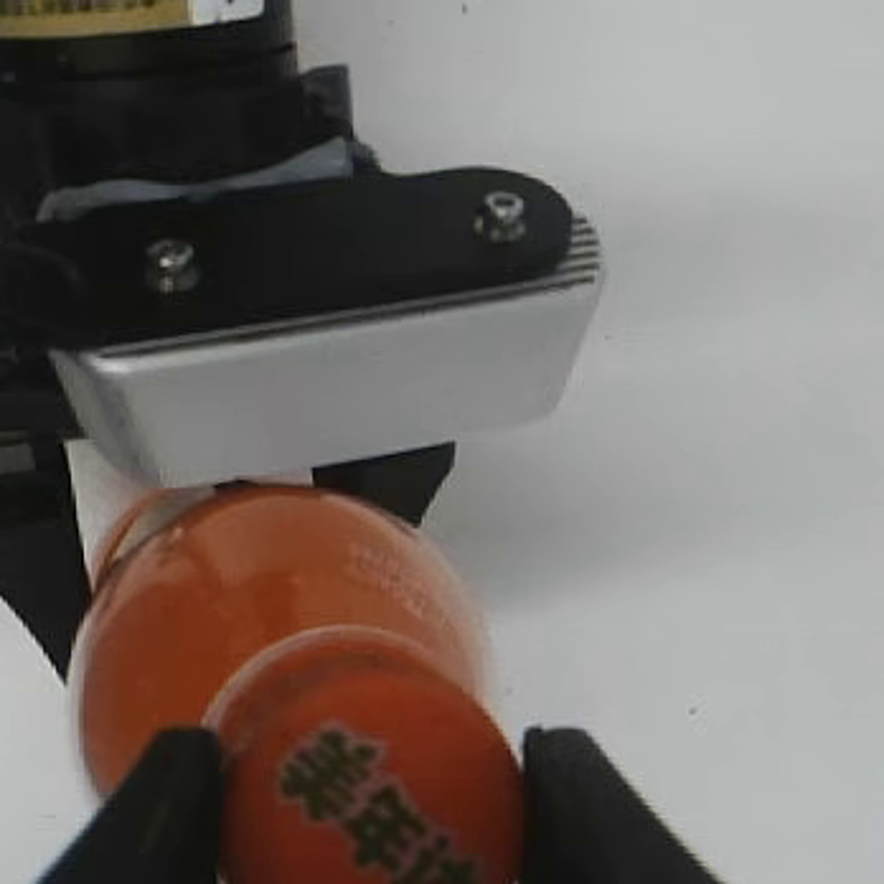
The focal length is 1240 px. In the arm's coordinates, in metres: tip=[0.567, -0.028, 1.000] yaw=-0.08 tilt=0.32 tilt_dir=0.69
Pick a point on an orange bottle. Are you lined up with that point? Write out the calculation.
Orange bottle: at (321, 598)
Spot straight below the gripper: (374, 826)
Offset right in the picture ≈ 0.004 m
Offset up in the picture ≈ 0.012 m
Picture right, in the arm's axes = (cos(yaw), sin(yaw)) = (cos(-0.08), sin(-0.08)) = (0.997, -0.080)
Picture up, in the arm's axes = (-sin(yaw), cos(yaw)) = (0.080, 0.997)
Move = offset right × picture right + offset up × picture up = 0.004 × (0.997, -0.080) + 0.012 × (0.080, 0.997) = (0.005, 0.012) m
Goal = tip + move = (0.567, -0.028) + (0.005, 0.012) = (0.572, -0.016) m
Length of the move = √(0.005² + 0.012²) = 0.013 m
Lined up (within 0.02 m)? 0.013 < 0.02, so yes
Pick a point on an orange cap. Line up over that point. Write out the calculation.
Orange cap: at (372, 814)
Spot straight below the gripper: (374, 826)
Offset right in the picture ≈ -0.002 m
Offset up in the picture ≈ 0.005 m
Picture right, in the arm's axes = (cos(yaw), sin(yaw)) = (cos(-0.08), sin(-0.08)) = (0.997, -0.080)
Picture up, in the arm's axes = (-sin(yaw), cos(yaw)) = (0.080, 0.997)
Move = offset right × picture right + offset up × picture up = -0.002 × (0.997, -0.080) + 0.005 × (0.080, 0.997) = (-0.002, 0.005) m
Goal = tip + move = (0.567, -0.028) + (-0.002, 0.005) = (0.565, -0.023) m
Length of the move = √((-0.002)² + 0.005²) = 0.005 m
Already lined up (within 0.02 m)? 0.005 < 0.02, so yes
